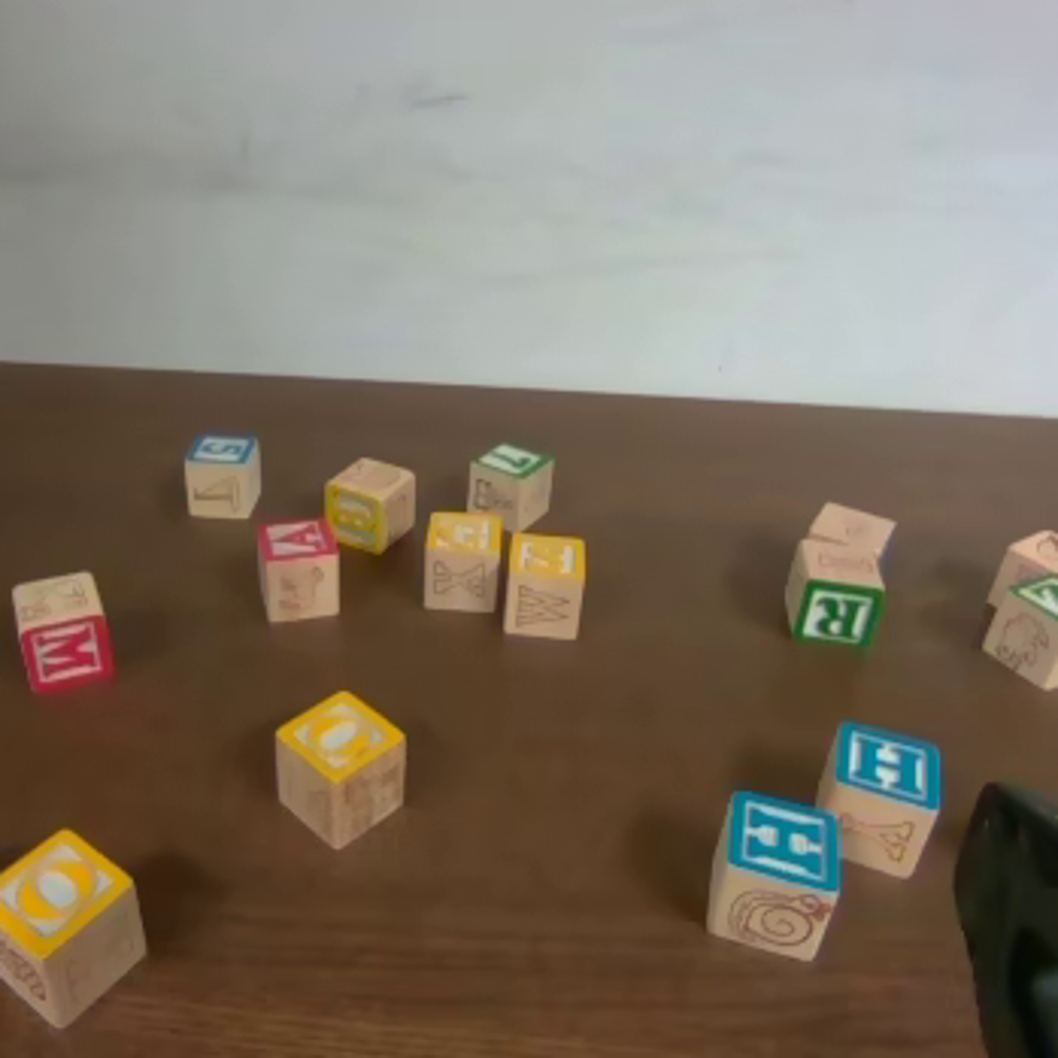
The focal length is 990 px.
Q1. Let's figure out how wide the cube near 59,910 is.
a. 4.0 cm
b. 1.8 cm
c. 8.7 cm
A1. a.

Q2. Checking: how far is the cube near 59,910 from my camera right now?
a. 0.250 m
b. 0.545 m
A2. a.

